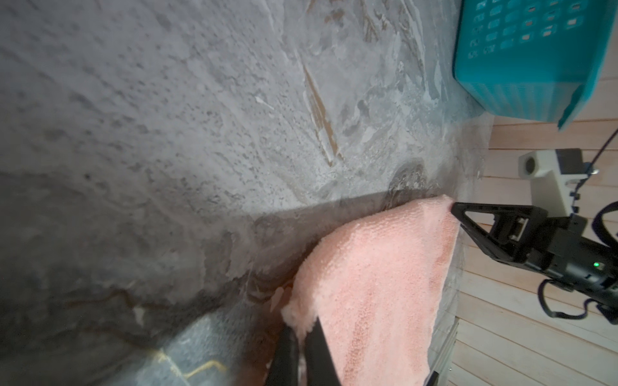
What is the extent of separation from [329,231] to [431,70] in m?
0.19

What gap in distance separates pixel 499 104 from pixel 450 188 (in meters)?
0.13

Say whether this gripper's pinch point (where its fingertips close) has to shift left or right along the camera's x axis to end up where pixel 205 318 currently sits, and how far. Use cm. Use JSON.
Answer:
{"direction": "left", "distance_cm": 4.1}

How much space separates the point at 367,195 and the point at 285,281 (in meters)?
0.09

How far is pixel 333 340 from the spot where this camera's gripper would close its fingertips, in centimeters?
6.7

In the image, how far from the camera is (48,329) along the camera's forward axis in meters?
0.06

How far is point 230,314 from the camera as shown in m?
0.10

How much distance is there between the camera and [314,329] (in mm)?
79

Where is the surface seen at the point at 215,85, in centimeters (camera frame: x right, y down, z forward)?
(-3.2, -3.9, 8.0)

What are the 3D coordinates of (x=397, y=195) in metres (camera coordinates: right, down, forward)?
(0.090, -0.002, 0.205)

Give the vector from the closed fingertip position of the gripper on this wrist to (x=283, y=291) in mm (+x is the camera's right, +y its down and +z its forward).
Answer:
(-10, -2, 27)

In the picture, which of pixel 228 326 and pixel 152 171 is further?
pixel 228 326

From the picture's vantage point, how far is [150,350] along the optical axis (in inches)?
3.12

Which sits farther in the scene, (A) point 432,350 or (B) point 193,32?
(A) point 432,350

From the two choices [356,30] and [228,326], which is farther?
[356,30]

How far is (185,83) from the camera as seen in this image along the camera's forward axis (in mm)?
73

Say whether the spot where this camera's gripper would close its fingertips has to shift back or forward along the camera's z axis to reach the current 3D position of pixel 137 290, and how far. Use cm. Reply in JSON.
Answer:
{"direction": "back", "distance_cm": 2.0}

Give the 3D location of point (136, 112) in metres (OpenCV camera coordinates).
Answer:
(-0.051, -0.025, 0.066)

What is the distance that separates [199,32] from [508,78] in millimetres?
285

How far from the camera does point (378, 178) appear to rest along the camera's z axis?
0.17 m

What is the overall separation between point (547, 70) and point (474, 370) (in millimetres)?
797

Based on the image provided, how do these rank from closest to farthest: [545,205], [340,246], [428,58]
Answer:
[340,246]
[428,58]
[545,205]

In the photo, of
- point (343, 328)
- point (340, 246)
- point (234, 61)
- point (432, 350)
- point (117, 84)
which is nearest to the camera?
point (117, 84)

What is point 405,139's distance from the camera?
0.20 m

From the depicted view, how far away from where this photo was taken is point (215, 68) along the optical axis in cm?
7.9

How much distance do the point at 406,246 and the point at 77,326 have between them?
22.4 centimetres

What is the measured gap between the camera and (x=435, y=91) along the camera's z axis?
22.8cm
